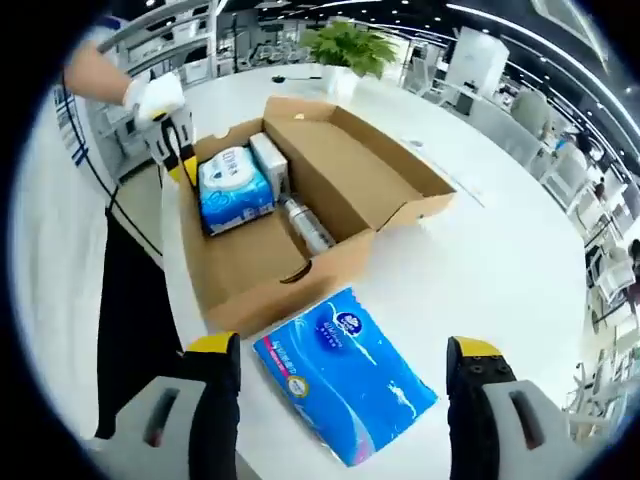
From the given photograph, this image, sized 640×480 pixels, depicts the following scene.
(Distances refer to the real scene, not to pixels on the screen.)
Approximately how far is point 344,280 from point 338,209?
0.259 ft

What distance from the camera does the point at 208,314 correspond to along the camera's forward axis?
124mm

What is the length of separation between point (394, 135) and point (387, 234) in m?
0.361

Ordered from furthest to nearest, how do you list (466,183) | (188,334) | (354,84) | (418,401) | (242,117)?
(354,84) → (242,117) → (466,183) → (188,334) → (418,401)

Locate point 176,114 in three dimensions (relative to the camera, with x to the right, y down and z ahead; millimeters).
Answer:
(-235, -192, 198)

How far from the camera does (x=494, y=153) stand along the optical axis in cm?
61.2

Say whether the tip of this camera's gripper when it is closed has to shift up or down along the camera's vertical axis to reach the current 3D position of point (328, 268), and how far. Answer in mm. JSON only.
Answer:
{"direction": "up", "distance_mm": 35}

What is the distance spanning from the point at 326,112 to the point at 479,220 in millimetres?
381

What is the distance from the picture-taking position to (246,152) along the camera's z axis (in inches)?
11.95

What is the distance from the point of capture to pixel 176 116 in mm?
200

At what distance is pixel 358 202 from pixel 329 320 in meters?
0.115

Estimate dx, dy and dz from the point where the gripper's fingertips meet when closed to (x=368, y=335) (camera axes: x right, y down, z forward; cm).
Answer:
(1.5, 1.7, 2.8)

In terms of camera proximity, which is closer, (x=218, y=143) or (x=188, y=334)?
(x=188, y=334)

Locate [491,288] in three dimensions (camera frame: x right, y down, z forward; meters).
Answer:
(0.247, 0.069, 0.264)

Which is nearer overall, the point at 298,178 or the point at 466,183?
the point at 298,178

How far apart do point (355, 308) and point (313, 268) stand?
48 mm

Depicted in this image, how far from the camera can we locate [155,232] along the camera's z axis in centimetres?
111.9

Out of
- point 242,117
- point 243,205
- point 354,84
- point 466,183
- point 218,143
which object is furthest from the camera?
point 354,84

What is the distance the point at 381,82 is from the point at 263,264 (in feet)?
4.502

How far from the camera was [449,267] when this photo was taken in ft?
0.913

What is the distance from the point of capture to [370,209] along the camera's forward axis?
0.671 ft

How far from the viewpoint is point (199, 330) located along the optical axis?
0.194 m

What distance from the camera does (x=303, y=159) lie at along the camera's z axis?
240mm

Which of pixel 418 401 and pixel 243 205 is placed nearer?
pixel 418 401

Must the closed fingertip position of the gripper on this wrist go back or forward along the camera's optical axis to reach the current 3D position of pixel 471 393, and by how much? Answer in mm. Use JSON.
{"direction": "back", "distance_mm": 78}

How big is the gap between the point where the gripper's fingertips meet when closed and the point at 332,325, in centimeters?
3.3

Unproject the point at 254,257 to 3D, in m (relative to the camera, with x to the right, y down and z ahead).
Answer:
(-0.104, 0.016, 0.256)
